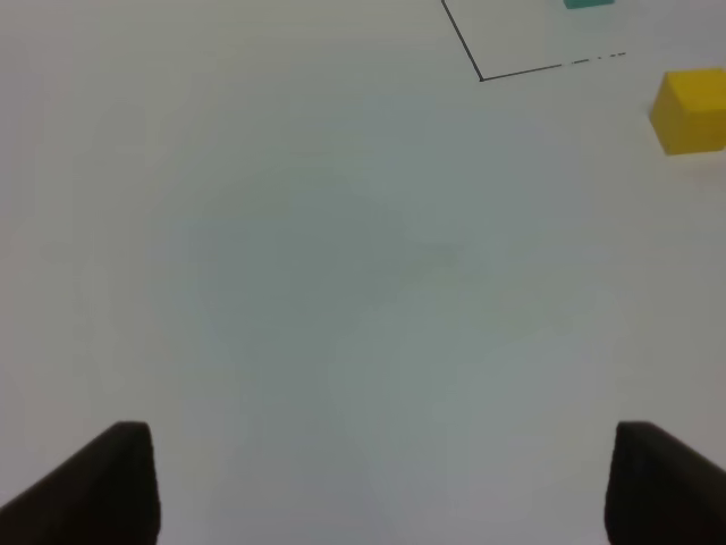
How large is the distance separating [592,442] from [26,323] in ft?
1.213

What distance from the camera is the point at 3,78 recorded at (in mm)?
551

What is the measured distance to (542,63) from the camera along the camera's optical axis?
0.560m

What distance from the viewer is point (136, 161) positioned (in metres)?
0.488

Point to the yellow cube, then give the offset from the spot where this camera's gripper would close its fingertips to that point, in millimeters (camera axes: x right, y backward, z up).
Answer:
(691, 110), offset (212, -341, 141)

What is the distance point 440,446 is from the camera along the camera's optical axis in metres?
0.351

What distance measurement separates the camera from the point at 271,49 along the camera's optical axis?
575 millimetres

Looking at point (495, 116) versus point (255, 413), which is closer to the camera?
point (255, 413)

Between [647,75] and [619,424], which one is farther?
[647,75]

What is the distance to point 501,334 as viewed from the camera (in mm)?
394

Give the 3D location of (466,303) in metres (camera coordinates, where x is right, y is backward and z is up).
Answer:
(0.058, -0.408, -0.016)

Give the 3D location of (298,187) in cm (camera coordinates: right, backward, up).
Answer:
(-4.8, -47.1, 6.1)

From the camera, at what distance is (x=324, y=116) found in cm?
51.9

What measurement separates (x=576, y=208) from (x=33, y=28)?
1.569 feet

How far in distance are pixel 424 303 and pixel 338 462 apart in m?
0.110

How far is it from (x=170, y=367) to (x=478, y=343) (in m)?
0.172

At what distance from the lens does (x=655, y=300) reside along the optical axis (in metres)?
0.410
